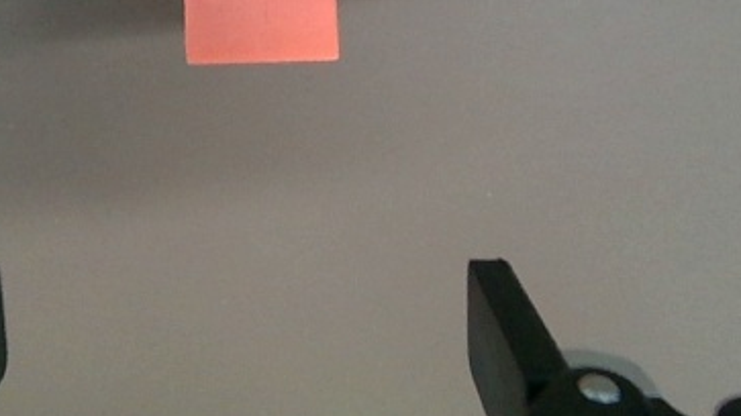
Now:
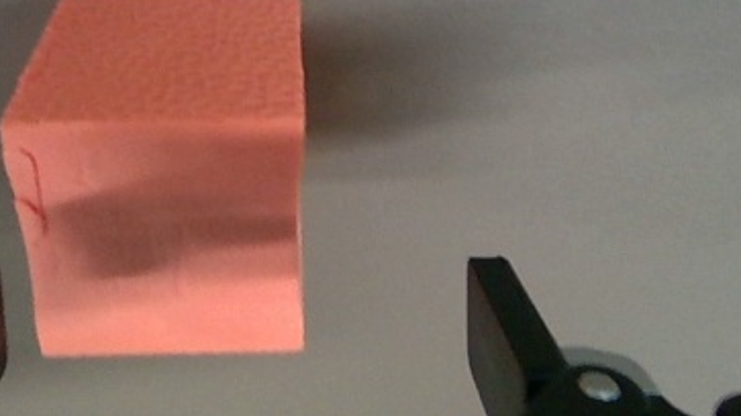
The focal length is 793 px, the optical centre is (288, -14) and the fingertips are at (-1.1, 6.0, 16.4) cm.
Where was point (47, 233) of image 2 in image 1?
out of view
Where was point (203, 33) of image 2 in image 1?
out of view
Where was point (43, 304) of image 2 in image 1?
[190, 26]
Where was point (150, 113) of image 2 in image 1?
out of view
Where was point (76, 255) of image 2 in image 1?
out of view
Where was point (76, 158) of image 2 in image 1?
out of view
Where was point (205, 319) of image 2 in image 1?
[282, 35]
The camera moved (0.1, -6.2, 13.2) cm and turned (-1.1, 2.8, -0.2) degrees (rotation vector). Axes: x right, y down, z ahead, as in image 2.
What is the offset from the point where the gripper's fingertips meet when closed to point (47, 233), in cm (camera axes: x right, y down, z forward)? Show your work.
In image 1: out of view, so can't triangulate
Estimated depth ≈ 16.8 cm
Right of the camera = (x - centre x) × depth / focal length = (47 - 288) × 16.8 / 793 = -5.1 cm
Down from the camera = (y - centre y) × depth / focal length = (233 - (-14)) × 16.8 / 793 = 5.2 cm
Offset = (right, down, depth) - fingertips = (-5.1, 5.2, 16.8) - (-1.1, 6.0, 16.4) = (-4.0, -0.8, 0.4) cm
Would closing now pinch that exact spot? maybe
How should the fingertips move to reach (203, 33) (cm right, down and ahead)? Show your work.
In image 1: out of view, so can't triangulate
Estimated depth ≈ 18.8 cm
Right of the camera = (x - centre x) × depth / focal length = (203 - 288) × 18.8 / 793 = -2.0 cm
Down from the camera = (y - centre y) × depth / focal length = (33 - (-14)) × 18.8 / 793 = 1.1 cm
Offset = (right, down, depth) - fingertips = (-2.0, 1.1, 18.8) - (-1.1, 6.0, 16.4) = (-0.9, -4.9, 2.4) cm
Would closing now pinch that exact spot? no
